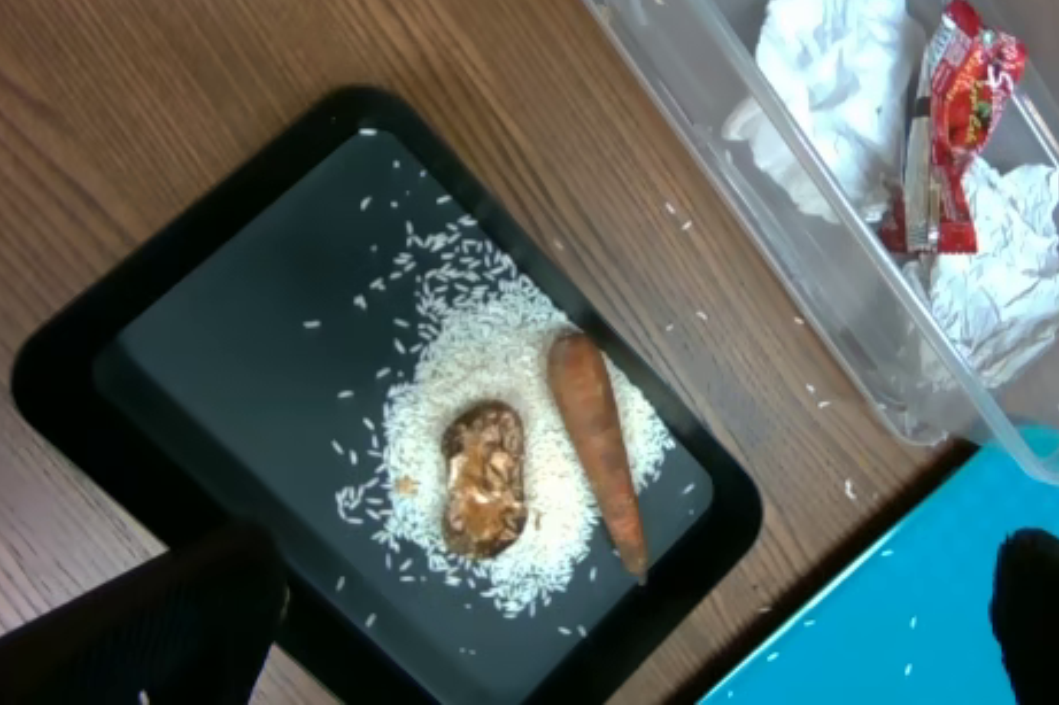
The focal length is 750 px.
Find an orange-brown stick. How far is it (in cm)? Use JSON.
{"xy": [580, 382], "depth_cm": 33.0}
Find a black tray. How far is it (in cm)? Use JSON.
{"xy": [175, 382], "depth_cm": 31.7}
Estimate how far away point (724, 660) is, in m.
0.38
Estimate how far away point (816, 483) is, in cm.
39.1
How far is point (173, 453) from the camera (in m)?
0.32
